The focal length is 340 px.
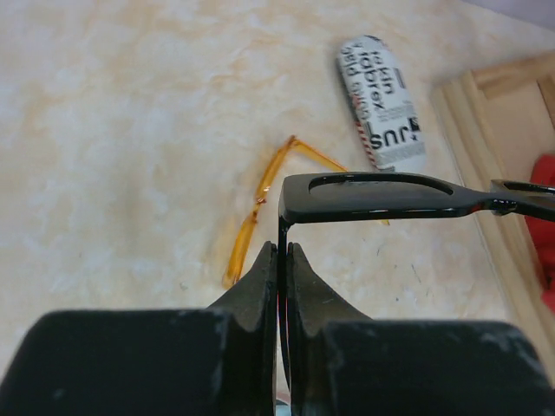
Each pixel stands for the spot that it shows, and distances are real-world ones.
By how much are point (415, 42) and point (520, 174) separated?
0.233 meters

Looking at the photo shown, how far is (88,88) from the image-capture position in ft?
0.912

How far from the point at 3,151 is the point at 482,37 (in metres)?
0.580

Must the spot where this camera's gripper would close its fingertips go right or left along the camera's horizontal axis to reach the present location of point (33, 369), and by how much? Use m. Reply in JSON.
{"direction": "left", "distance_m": 0.024}

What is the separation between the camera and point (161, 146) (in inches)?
11.58

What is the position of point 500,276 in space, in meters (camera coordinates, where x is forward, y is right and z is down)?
(0.420, 0.275, 0.085)

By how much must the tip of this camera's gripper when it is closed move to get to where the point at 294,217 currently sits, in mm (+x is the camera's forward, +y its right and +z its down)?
(-47, 3, -17)

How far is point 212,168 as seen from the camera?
0.309 m

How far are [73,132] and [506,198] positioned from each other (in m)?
0.295

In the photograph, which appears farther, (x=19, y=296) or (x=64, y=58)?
(x=64, y=58)

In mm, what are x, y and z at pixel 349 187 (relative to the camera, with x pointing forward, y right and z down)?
(121, 24, -7)

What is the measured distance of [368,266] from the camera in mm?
357

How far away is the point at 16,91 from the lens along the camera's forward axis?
10.18 inches

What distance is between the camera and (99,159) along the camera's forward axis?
27.5 cm

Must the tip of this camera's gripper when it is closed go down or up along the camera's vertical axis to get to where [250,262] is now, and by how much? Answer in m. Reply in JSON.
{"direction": "down", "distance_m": 0.030}

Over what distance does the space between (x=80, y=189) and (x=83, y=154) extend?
2.8cm

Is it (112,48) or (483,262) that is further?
(483,262)

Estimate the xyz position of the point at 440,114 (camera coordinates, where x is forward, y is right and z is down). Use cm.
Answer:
(41.9, 19.8, -11.7)

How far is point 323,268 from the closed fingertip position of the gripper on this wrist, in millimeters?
197

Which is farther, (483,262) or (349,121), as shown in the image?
(483,262)

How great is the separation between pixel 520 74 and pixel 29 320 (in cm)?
56.7

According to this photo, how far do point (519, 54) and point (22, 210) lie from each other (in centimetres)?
65.3

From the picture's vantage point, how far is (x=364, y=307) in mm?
349

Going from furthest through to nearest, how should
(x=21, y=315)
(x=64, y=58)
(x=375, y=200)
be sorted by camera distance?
(x=64, y=58)
(x=21, y=315)
(x=375, y=200)

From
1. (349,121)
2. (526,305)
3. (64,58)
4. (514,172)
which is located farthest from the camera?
(514,172)

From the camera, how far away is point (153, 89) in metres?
0.297

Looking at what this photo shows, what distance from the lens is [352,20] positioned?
0.392m
